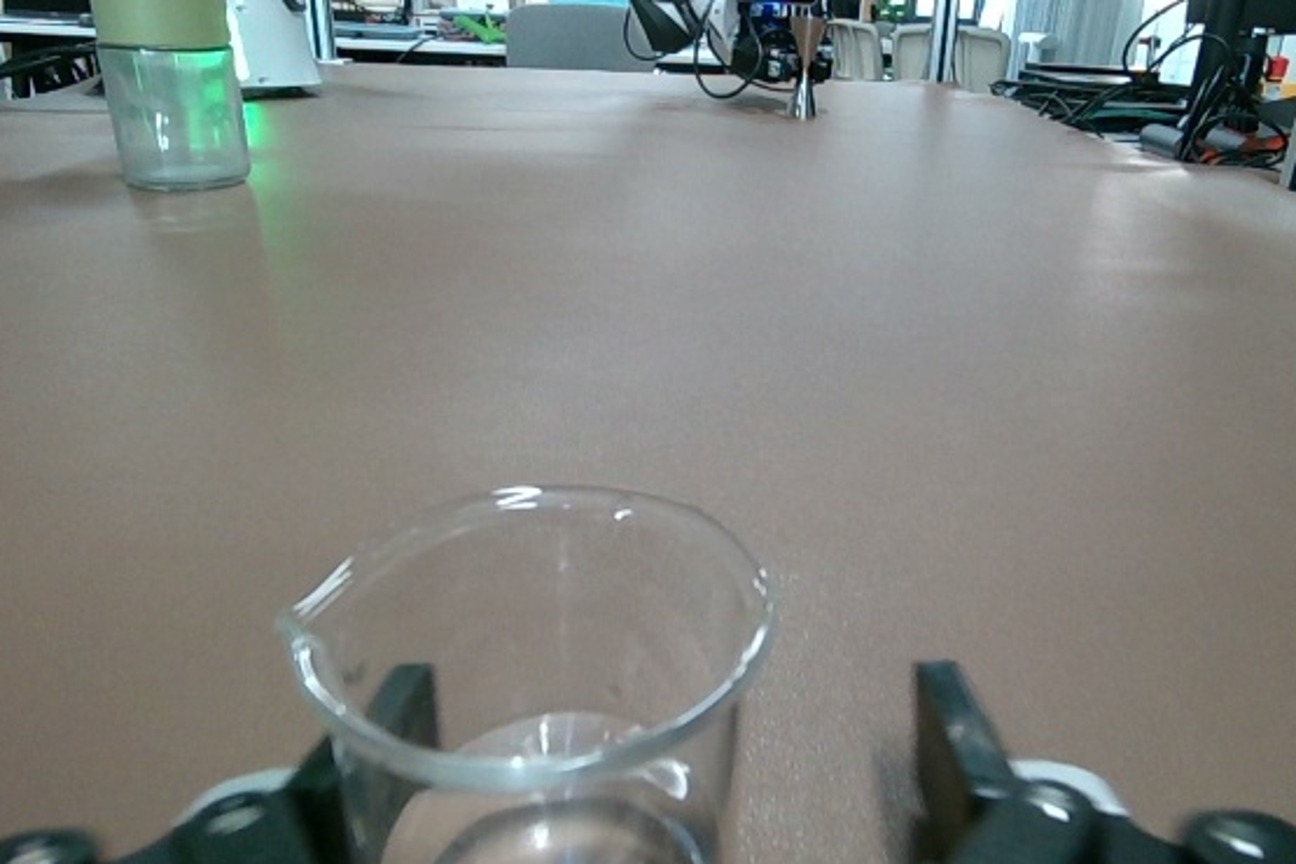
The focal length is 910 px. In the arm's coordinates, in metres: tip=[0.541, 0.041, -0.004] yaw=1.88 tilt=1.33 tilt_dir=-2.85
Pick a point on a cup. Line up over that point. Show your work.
Cup: pixel (587, 624)
Where the gripper would land: (675, 707)
Offset right in the picture ~ -0.018 m
Offset up in the picture ~ 0.013 m
Picture right, in the arm's axes = (cos(yaw), sin(yaw)) = (cos(1.88), sin(1.88)) = (-0.304, 0.953)
Picture up, in the arm's axes = (-sin(yaw), cos(yaw)) = (-0.953, -0.304)
Move = offset right * picture right + offset up * picture up = -0.018 * (-0.304, 0.953) + 0.013 * (-0.953, -0.304) = (-0.007, -0.021) m
Goal = tip + move = (0.541, 0.041) + (-0.007, -0.021) = (0.534, 0.020) m
Distance to move = sqrt((-0.007)**2 + (-0.021)**2) = 0.022 m
Lined up before the move (within 0.02 m)? 0.022 >= 0.02, so no
